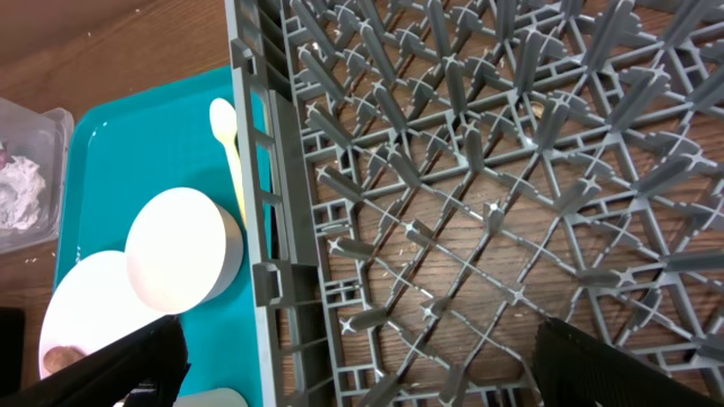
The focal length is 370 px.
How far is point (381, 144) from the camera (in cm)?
34.4
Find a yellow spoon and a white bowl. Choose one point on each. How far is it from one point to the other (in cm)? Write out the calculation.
Yellow spoon: at (222, 113), depth ≈ 40.1 cm
White bowl: at (184, 243), depth ≈ 38.8 cm
Gap in the image plane ≈ 14.5 cm
Depth gap = 40.1 - 38.8 = 1.3 cm
Straight-line distance = √(gap in the image plane² + depth gap²) = √(14.5² + 1.3²) = 14.6 cm
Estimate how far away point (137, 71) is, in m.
0.49
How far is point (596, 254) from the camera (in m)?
0.27
